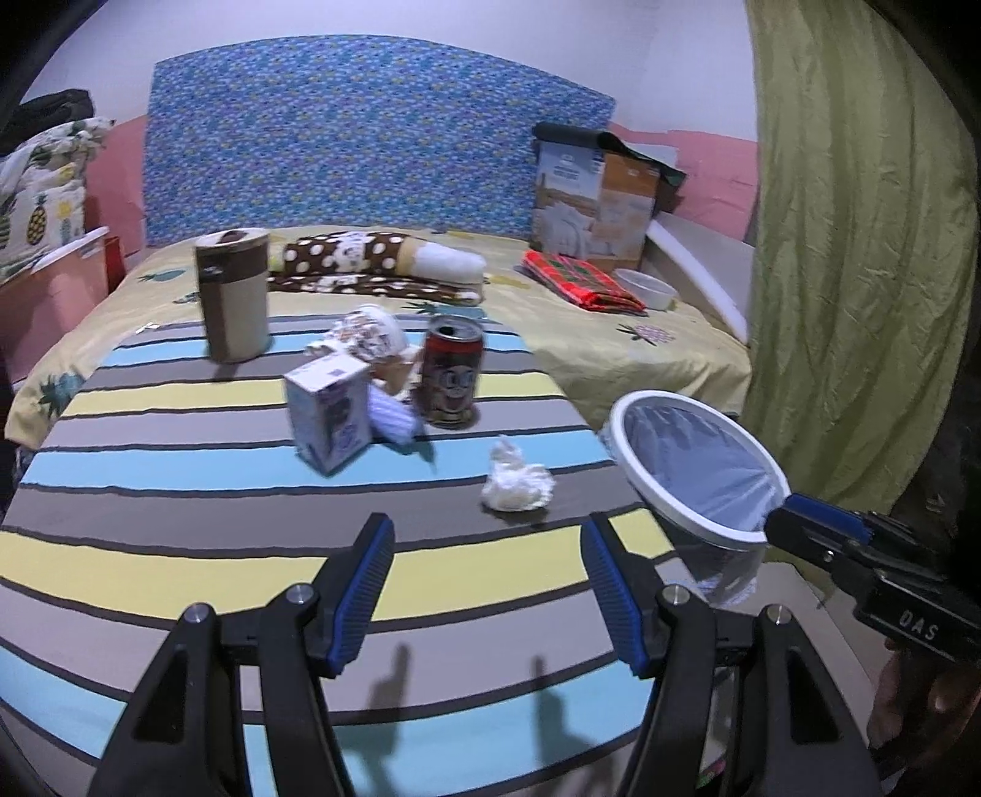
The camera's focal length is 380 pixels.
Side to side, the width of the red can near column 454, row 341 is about 5 centimetres.
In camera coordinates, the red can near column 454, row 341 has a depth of 28 centimetres.
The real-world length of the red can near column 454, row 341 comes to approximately 9 centimetres.
